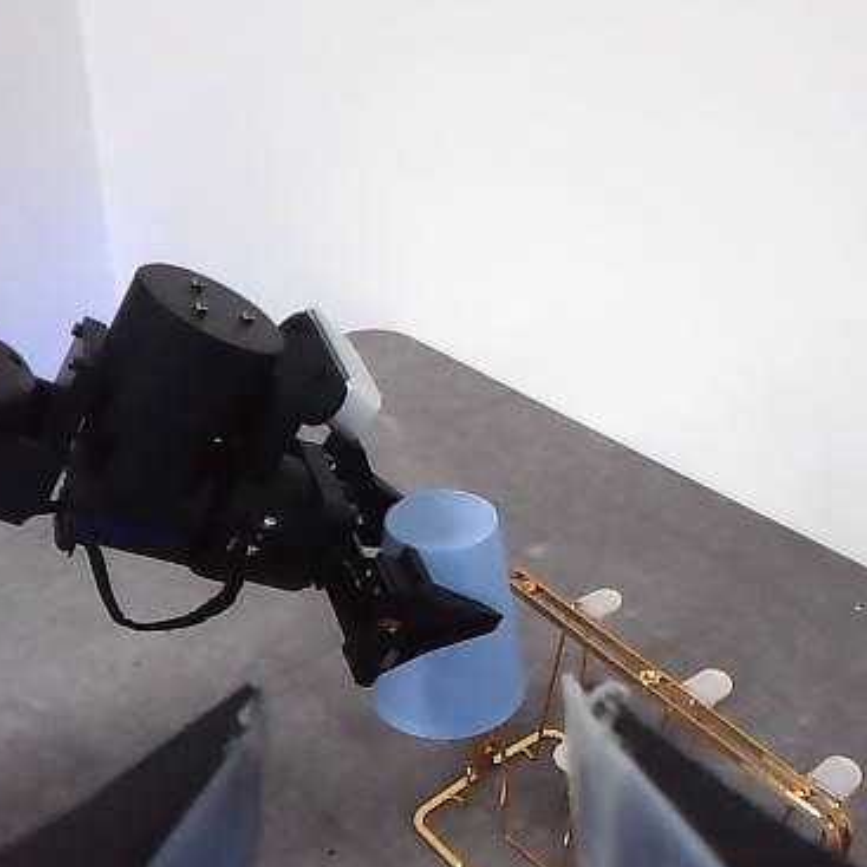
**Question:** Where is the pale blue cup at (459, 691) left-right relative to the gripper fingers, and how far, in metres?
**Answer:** 0.013 m right

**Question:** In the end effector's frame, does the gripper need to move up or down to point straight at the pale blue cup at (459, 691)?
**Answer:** Down

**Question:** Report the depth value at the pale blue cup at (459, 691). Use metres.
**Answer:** About 0.498 m

